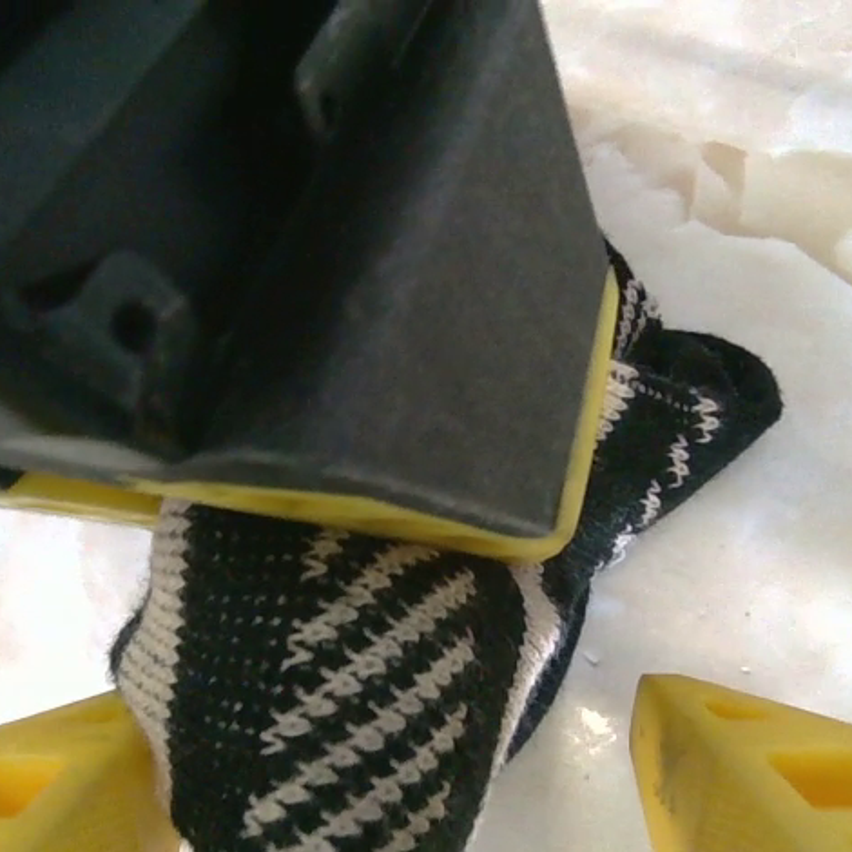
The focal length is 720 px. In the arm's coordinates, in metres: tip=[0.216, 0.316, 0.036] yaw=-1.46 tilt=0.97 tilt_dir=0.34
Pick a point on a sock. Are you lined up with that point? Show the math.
Sock: pixel (332, 687)
Going straight down, the gripper lands at: (416, 712)
Gap right in the image ≈ 0.003 m
Gap up in the image ≈ -0.002 m
Image right, in the arm's axes = (cos(yaw), sin(yaw)) = (cos(-1.46), sin(-1.46)) = (0.111, -0.994)
Image up, in the arm's axes = (-sin(yaw), cos(yaw)) = (0.994, 0.111)
Move = gap right × image right + gap up × image up = 0.003 × (0.111, -0.994) + (-0.002) × (0.994, 0.111) = (-0.002, -0.003) m
Target = tip + move = (0.216, 0.316) + (-0.002, -0.003) = (0.214, 0.313) m
Distance to move = √((-0.002)² + (-0.003)²) = 0.004 m
Lined up (within 0.02 m)? 0.004 < 0.02, so yes
